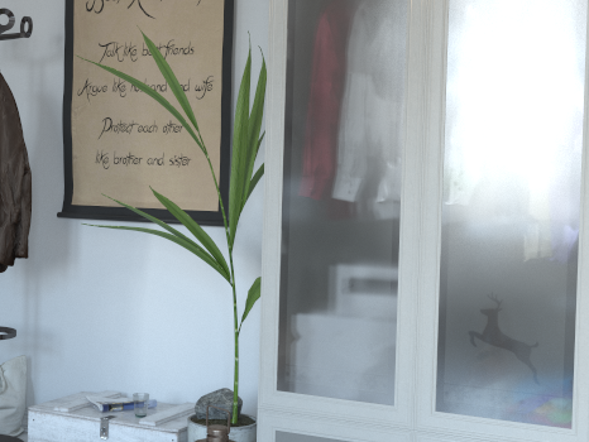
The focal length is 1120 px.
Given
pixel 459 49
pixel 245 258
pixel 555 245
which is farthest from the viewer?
pixel 459 49

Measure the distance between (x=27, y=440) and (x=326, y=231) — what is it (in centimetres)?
235

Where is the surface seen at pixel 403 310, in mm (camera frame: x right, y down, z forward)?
(300, 246, 3142)

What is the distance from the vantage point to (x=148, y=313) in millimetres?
4346

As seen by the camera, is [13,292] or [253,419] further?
[13,292]

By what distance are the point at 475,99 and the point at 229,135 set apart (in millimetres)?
1892

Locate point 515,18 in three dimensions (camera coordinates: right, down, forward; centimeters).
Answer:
(113, -105, 588)

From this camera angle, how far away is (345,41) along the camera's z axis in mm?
6250

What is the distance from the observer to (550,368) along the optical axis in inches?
210

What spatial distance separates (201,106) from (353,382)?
2244 millimetres

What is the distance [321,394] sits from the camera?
20.2 feet

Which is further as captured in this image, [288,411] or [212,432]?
[212,432]

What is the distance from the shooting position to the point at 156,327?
4.33 metres

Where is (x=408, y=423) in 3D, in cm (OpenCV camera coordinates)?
(31, 56, 315)

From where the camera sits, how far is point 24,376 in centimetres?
451

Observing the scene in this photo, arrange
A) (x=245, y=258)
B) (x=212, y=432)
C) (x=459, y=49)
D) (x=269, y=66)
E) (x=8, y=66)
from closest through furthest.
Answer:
(x=269, y=66) < (x=212, y=432) < (x=245, y=258) < (x=8, y=66) < (x=459, y=49)

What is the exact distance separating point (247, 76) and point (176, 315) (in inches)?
43.1

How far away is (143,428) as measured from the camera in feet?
12.7

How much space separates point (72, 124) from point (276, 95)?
141 cm

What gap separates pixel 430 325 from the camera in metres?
3.11

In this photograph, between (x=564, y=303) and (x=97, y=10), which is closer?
(x=97, y=10)

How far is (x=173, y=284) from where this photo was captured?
4296 mm

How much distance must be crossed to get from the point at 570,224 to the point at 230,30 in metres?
2.12
